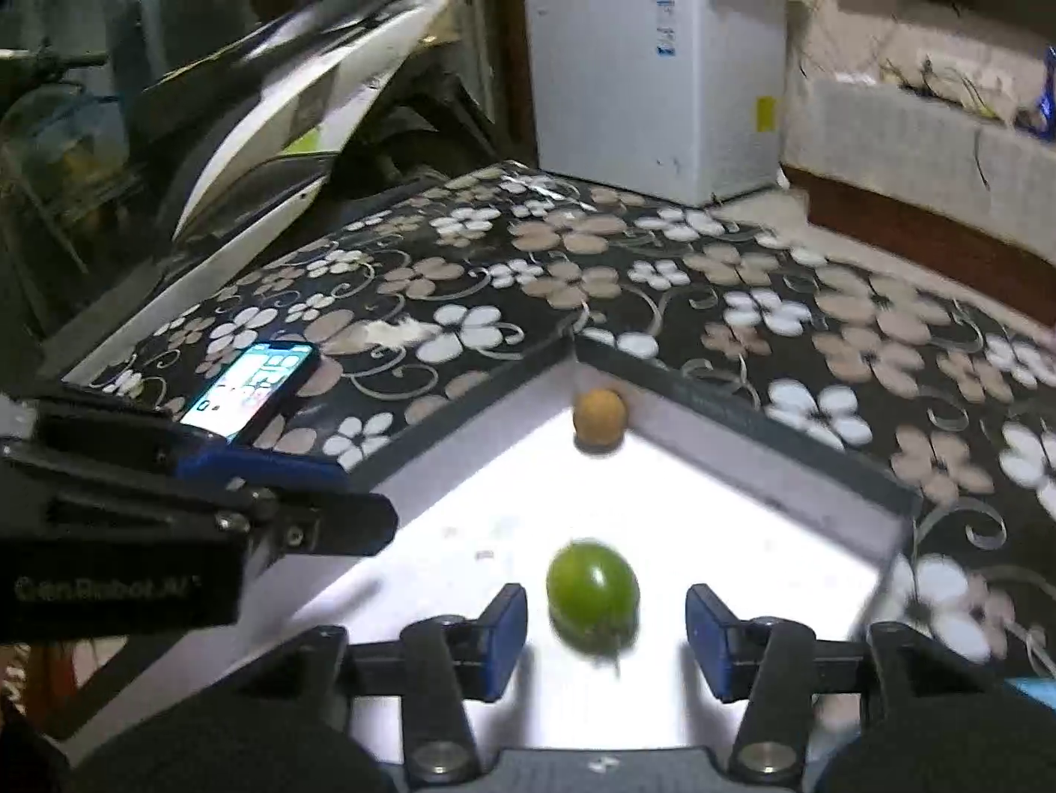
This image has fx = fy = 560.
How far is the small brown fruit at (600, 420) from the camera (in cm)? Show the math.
Actual span ~ 2.7 cm
Edges: (600, 389), (600, 448)
Span in pixels = 448 - 389 = 59 px
Distance = focal length * actual span / span in pixels = 560 * 2.7 / 59 = 25.6 cm
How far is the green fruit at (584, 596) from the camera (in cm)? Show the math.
Actual span ~ 2.6 cm
Edges: (548, 596), (639, 596)
Span in pixels = 639 - 548 = 91 px
Distance = focal length * actual span / span in pixels = 560 * 2.6 / 91 = 16.0 cm
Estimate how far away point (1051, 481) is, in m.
0.228
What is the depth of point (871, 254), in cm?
149.7
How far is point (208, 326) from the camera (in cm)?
39.9
